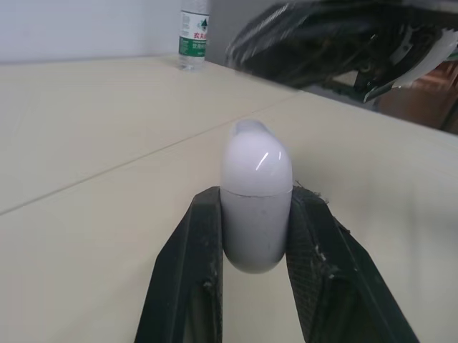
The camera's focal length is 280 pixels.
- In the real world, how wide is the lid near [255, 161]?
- 0.7 inches, roughly.
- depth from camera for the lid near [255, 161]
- The depth is 2.9 inches.
